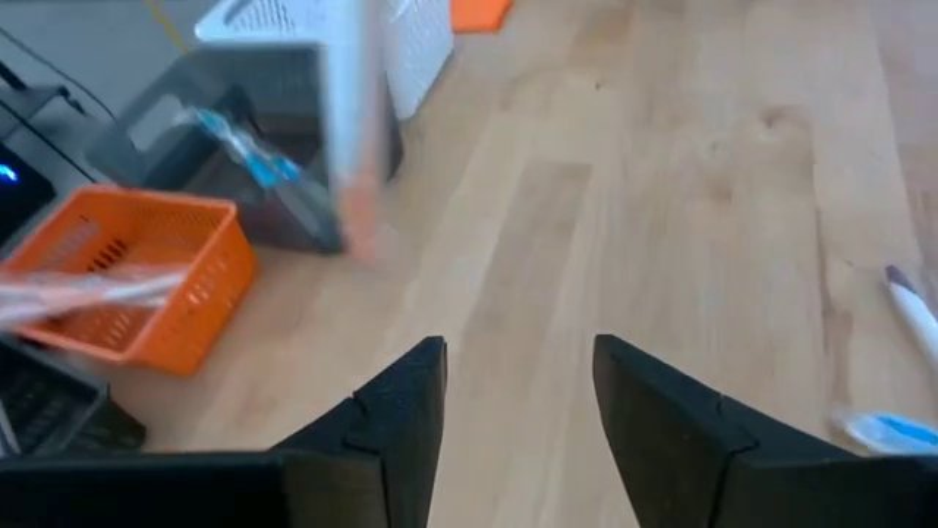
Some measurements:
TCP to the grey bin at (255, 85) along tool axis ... 34.8 cm
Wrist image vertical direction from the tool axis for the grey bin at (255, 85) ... up
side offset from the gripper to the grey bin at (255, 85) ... left: 20.3 cm
